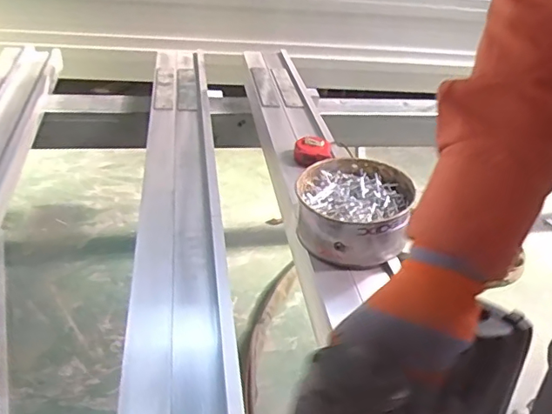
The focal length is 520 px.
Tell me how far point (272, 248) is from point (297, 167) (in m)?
0.81

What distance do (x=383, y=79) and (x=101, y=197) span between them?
1.61 meters

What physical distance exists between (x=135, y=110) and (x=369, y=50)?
1668mm

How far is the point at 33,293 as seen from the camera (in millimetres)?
1446

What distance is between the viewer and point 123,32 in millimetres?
2341

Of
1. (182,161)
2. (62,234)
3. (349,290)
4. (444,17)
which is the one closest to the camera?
(349,290)

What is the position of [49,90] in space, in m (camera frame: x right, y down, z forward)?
(-0.544, -0.281, 1.257)

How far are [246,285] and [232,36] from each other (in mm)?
1448

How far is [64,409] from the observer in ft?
3.81

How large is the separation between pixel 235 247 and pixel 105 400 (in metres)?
0.65

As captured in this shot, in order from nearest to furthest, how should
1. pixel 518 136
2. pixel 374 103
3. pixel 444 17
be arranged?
pixel 518 136 < pixel 374 103 < pixel 444 17

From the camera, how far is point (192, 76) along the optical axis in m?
1.30

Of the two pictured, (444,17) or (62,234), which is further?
(444,17)

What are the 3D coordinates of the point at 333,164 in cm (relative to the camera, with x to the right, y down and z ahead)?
(8.8, -6.5, 81.2)

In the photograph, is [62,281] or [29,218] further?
[29,218]

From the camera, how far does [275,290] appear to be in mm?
1482

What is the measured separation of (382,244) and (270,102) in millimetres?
592

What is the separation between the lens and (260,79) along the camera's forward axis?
1388 mm

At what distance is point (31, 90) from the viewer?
1206 mm

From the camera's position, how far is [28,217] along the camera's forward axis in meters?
1.76

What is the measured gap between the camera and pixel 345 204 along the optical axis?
2.462 ft

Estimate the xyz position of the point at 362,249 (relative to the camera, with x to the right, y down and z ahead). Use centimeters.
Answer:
(11.6, 5.7, 70.4)

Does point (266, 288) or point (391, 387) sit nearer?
point (391, 387)
